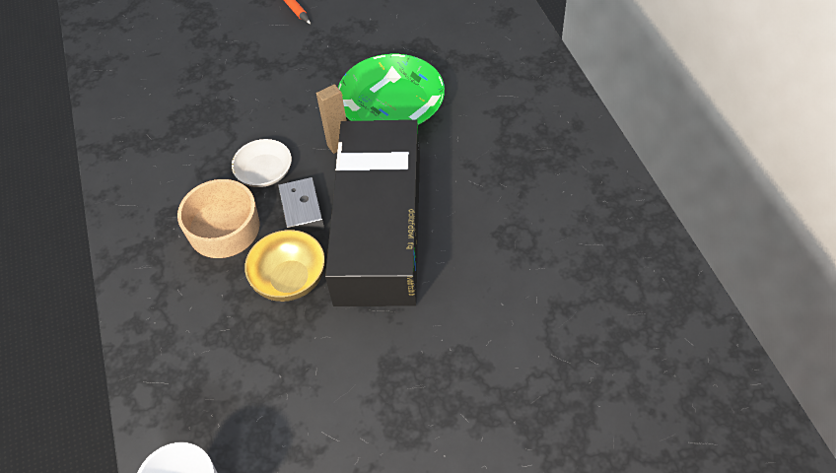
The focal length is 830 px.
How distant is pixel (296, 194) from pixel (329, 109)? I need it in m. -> 0.101
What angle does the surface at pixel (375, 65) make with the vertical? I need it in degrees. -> 42
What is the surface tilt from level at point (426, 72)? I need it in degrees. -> 48
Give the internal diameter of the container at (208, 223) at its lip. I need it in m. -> 0.075
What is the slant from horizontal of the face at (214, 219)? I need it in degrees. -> 0
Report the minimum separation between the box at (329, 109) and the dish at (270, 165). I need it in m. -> 0.045
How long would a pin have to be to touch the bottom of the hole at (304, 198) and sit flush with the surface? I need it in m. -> 0.008
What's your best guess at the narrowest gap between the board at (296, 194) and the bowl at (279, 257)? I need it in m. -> 0.012
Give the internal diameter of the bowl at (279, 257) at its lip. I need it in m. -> 0.079
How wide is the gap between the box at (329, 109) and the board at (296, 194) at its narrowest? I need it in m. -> 0.052
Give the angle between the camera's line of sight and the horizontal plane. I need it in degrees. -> 55
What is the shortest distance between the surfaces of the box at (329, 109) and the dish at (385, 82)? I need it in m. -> 0.010
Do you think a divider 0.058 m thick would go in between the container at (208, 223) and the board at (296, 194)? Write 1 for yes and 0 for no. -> 0
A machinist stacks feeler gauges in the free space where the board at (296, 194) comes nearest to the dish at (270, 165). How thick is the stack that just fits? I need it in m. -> 0.010
